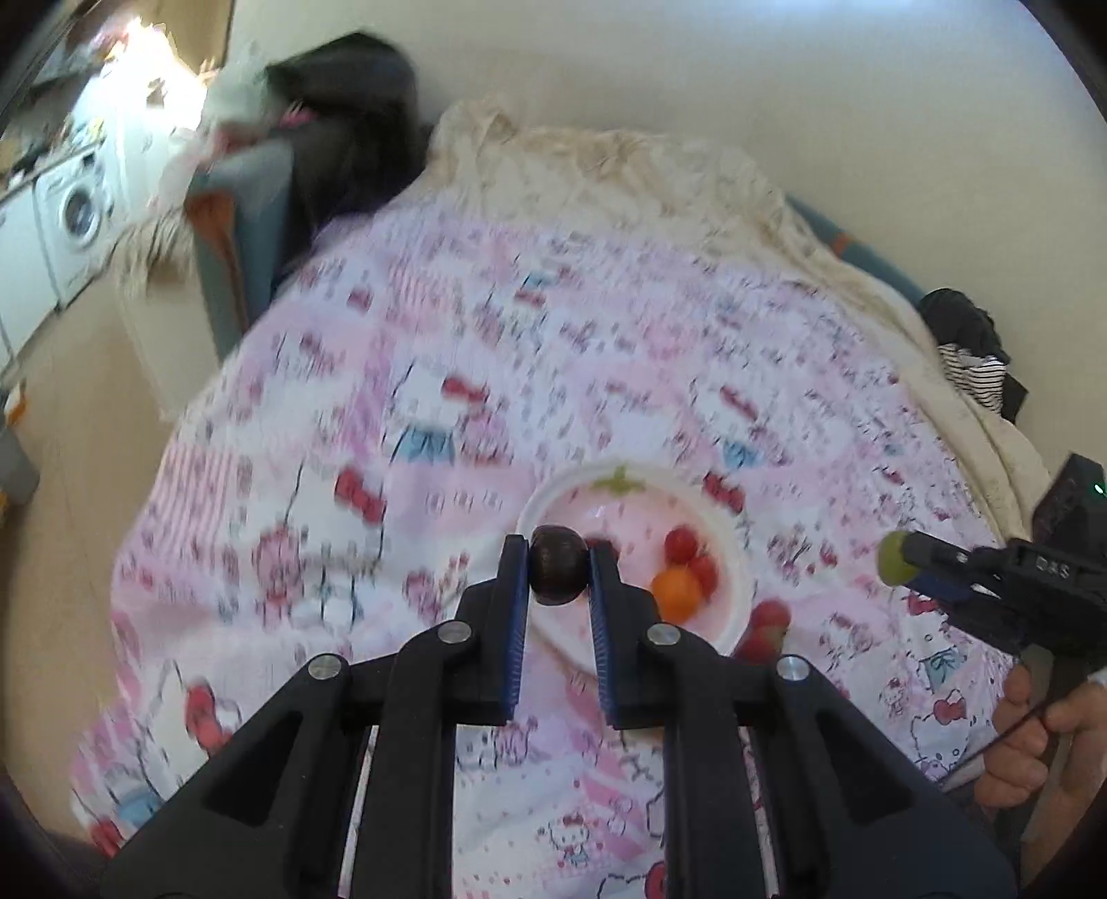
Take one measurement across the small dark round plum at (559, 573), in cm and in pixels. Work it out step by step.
Real size ≈ 2.3 cm
Opposite edges: (559, 525), (559, 605)
Size in pixels = 605 - 525 = 80 px
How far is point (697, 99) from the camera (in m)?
1.157
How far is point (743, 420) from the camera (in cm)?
47.4
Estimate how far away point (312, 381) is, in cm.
32.7
